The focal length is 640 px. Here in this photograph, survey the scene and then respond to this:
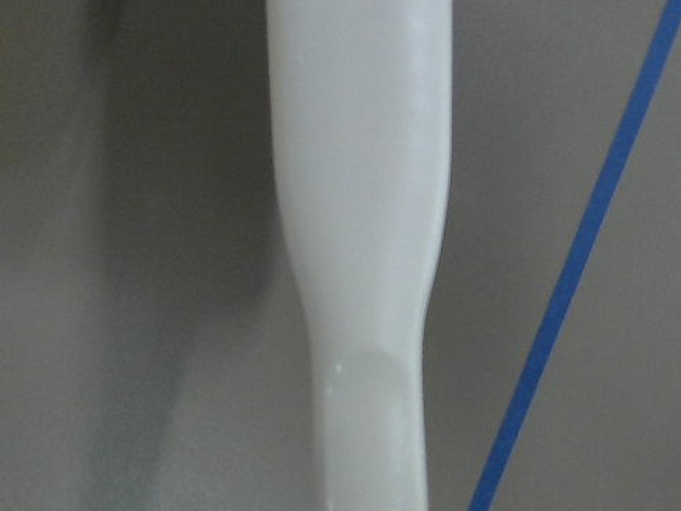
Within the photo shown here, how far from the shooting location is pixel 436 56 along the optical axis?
0.122m

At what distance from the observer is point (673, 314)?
0.304 m

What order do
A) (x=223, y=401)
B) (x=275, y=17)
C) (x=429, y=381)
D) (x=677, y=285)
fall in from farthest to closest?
(x=677, y=285) > (x=429, y=381) > (x=223, y=401) > (x=275, y=17)

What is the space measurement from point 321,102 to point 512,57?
0.157 meters

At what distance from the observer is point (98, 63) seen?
206 mm

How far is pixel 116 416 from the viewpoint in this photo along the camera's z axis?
0.234 metres

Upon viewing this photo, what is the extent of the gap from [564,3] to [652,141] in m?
0.073

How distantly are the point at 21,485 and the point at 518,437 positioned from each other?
0.203 m

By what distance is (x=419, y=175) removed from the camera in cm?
12.0

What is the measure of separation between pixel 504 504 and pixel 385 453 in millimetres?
203

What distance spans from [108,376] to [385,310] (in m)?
0.147

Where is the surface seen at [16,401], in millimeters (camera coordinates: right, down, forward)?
(-114, 51, 223)

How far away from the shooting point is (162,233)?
0.225 metres

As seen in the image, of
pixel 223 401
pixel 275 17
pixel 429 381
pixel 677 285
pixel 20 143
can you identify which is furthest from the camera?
pixel 677 285

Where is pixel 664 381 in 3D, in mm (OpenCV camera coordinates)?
(152, 59, 312)

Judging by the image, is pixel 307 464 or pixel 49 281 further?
pixel 307 464

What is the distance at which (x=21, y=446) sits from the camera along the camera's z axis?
227 mm

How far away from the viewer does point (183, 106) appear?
217mm

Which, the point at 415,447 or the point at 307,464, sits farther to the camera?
the point at 307,464

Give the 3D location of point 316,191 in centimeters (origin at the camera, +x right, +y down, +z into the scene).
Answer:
(-0.5, -1.2, 12.0)

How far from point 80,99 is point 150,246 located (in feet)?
0.178

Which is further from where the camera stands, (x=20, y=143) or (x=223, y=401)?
(x=223, y=401)

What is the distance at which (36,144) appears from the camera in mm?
206
